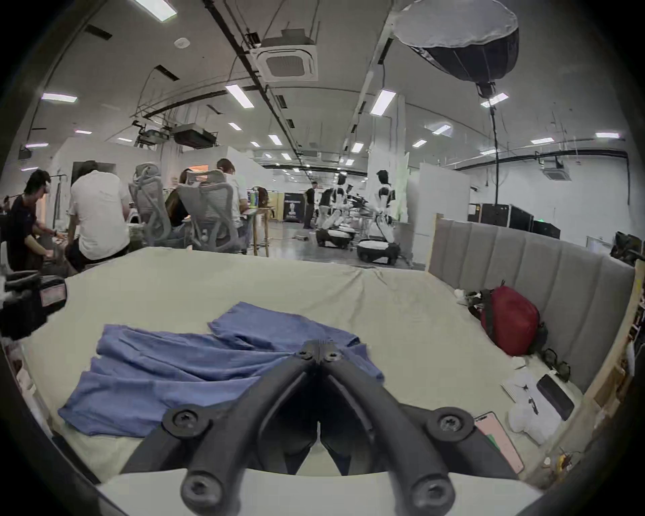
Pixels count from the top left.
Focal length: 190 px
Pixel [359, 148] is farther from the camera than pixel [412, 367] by 6.2 meters.
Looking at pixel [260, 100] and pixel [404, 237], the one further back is pixel [260, 100].
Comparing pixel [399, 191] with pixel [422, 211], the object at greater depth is pixel [399, 191].
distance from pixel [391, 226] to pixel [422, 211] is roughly 0.6 meters
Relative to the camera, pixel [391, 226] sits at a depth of 3.1 meters.
